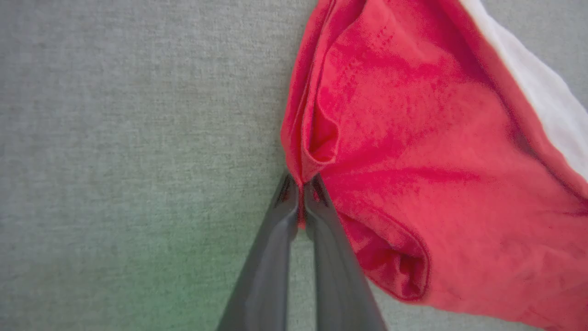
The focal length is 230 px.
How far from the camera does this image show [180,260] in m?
0.110

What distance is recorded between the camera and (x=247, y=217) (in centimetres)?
11.6

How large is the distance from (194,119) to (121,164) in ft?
0.129

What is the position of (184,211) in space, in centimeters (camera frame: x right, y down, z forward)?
(-5.2, 2.6, 11.0)

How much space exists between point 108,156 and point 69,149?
0.056 feet

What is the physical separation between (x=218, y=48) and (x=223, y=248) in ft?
0.332

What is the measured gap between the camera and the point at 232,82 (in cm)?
11.6

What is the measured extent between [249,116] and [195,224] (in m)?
0.060

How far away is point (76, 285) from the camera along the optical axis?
0.331 feet

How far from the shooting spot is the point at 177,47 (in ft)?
0.366

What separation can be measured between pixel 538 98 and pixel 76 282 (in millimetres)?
301

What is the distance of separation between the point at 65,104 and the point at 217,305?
119 mm

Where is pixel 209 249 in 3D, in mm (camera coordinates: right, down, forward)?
(-40, 45, 112)

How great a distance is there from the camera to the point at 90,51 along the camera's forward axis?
0.339 feet

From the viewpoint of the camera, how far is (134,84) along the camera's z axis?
107 millimetres

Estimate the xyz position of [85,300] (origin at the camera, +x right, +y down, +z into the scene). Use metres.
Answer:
(-0.096, 0.067, 0.101)

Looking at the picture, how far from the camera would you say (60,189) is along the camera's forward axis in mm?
100

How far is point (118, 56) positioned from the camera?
106 millimetres
